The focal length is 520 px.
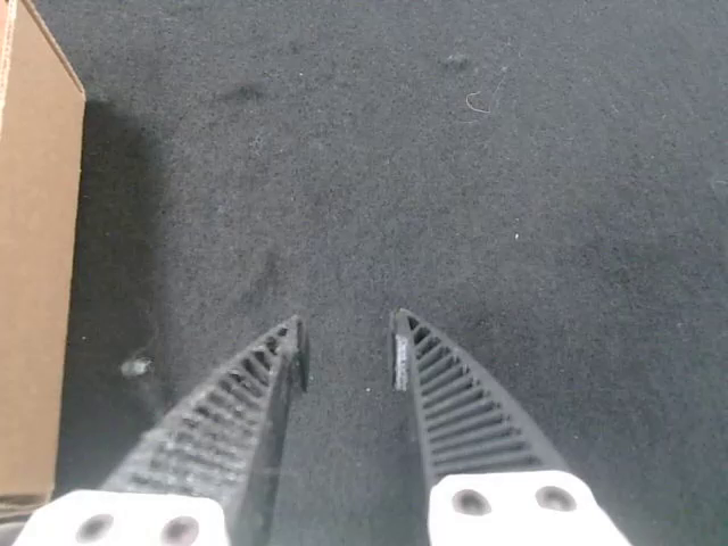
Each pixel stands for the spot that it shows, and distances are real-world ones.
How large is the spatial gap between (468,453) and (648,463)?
95 millimetres

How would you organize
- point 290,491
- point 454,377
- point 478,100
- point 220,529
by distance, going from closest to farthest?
point 220,529 → point 454,377 → point 290,491 → point 478,100

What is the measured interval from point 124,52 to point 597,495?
231mm

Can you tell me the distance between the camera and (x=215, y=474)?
0.274ft

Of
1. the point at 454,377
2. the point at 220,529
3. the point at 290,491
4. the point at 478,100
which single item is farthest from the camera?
the point at 478,100

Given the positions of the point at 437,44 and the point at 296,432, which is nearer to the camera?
the point at 296,432

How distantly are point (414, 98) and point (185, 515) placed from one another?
172 millimetres

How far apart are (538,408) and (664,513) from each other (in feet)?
0.145

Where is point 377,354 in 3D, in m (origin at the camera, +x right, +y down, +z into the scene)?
(0.006, 0.028, 0.165)

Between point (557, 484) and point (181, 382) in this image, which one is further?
point (181, 382)

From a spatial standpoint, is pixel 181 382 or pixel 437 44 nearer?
pixel 181 382

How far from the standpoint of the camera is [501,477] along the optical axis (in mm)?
83

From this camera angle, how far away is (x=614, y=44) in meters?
0.216

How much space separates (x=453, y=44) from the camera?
0.704ft

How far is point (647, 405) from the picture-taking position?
16.0 centimetres

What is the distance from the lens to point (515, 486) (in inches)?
3.19

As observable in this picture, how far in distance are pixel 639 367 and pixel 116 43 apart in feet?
0.752

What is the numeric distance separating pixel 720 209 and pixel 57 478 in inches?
9.24

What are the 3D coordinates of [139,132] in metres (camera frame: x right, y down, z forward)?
(-0.082, -0.050, 0.195)

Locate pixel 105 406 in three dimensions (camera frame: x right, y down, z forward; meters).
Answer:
(-0.076, 0.043, 0.157)

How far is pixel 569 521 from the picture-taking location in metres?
0.076

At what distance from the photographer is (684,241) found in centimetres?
18.1

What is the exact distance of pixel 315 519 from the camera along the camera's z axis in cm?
14.7
